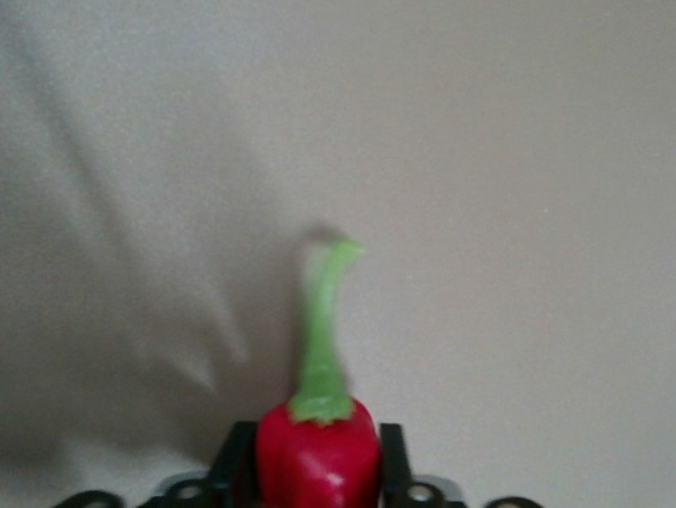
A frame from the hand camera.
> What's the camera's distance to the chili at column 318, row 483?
about 0.125 m
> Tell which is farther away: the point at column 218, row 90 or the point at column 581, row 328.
the point at column 581, row 328
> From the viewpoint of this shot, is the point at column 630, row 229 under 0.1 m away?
no
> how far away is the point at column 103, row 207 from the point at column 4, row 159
about 0.023 m
